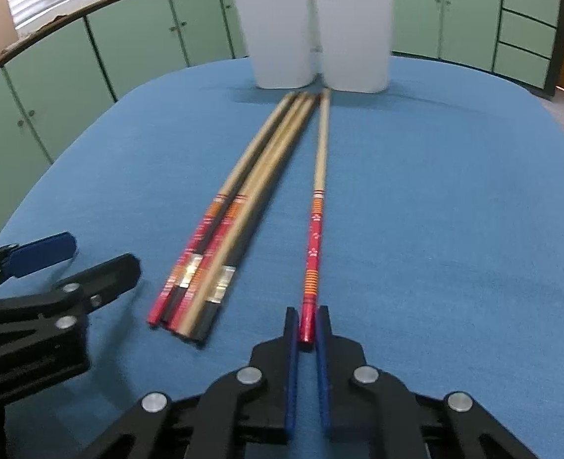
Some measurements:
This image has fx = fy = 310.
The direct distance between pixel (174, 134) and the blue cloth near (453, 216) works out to 24.1 cm.
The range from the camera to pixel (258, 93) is 29.1 cm.
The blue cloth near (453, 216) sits 15.1 cm from the camera.
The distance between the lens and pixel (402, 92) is 25.8 cm.
